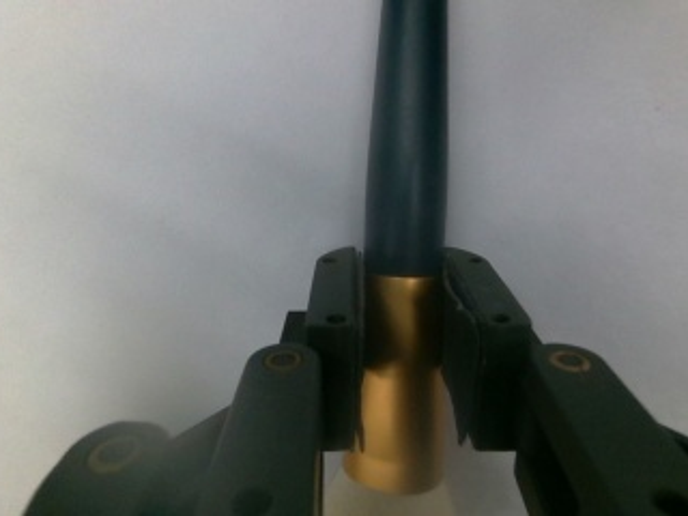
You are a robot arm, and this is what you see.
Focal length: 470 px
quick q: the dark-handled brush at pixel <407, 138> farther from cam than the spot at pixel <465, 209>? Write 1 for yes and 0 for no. 0
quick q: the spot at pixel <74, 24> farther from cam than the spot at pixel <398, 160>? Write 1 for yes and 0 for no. 1
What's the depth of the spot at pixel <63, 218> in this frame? About 11 centimetres.
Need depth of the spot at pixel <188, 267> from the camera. About 11 centimetres.
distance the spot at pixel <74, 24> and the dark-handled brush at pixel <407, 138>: About 8 centimetres.
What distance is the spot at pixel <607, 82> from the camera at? About 10 centimetres.
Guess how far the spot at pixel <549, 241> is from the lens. About 10 centimetres.
